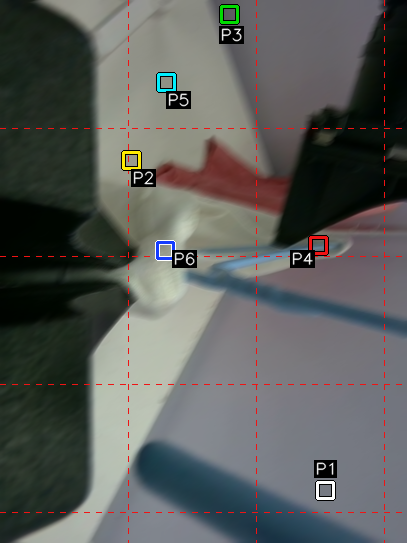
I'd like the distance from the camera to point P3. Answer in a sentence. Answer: Seen from the camera, point P3 lies at a depth of 70.1 centimetres.
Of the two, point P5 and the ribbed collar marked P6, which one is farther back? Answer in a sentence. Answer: Seen from the camera, of point P5 and the ribbed collar marked P6 the further one is point P5.
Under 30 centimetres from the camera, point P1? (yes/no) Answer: no
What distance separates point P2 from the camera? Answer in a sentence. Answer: From the viewpoint of this photo, point P2 is 55.4 centimetres away.
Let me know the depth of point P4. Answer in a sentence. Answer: The camera sees point P4 at a depth of 25.0 centimetres.
